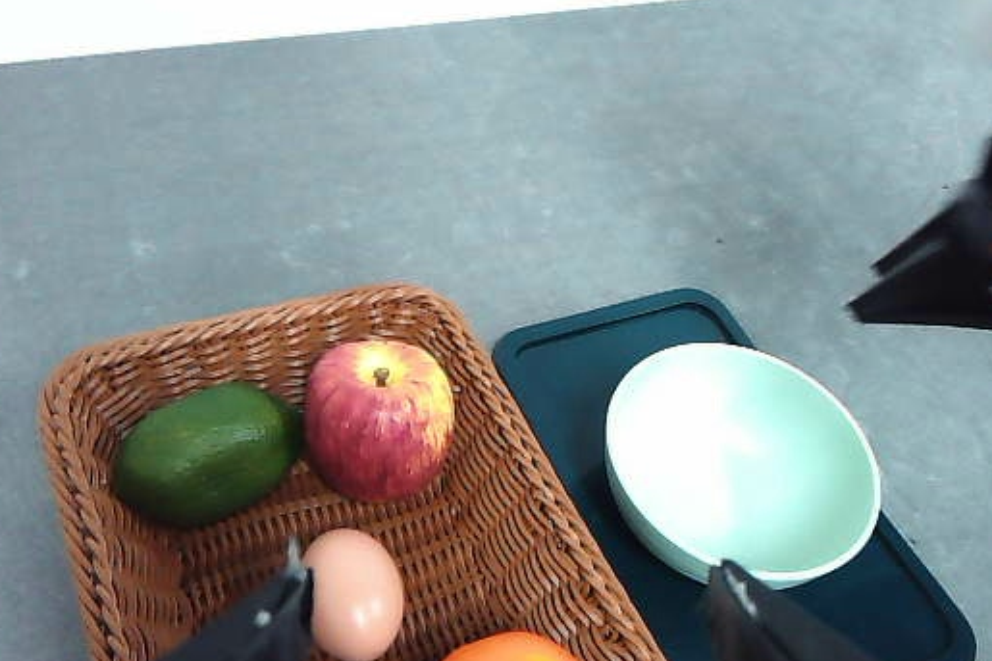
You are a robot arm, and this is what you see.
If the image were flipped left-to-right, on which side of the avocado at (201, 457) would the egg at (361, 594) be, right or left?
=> left
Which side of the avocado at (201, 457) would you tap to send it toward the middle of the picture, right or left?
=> left
